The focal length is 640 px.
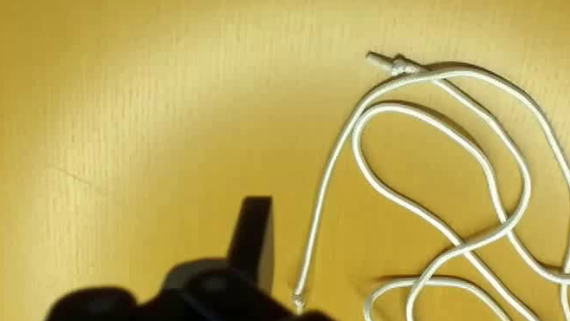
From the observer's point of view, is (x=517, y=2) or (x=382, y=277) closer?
(x=517, y=2)

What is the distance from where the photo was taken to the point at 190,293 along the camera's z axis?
115mm

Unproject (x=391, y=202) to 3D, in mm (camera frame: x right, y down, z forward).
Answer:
(86, 33, 505)

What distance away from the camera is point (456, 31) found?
0.433m

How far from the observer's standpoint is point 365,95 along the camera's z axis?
1.529 ft

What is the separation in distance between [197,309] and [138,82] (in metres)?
0.400

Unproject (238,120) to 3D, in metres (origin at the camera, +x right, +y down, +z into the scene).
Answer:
(-0.035, -0.031, 0.491)

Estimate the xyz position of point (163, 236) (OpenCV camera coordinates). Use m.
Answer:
(-0.103, 0.064, 0.552)

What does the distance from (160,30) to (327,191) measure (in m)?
0.178

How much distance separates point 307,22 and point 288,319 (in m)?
0.370

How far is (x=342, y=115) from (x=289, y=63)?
5.6 cm

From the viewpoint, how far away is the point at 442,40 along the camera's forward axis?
0.437m

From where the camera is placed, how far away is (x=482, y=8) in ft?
1.385

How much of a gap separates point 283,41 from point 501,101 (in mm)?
164

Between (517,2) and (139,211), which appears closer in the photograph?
(517,2)

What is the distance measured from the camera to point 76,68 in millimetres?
493

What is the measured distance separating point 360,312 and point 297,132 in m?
0.177

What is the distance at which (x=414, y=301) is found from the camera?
0.540 metres

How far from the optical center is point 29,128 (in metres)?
0.524

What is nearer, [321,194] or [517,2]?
[517,2]

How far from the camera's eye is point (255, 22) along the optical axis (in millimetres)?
453
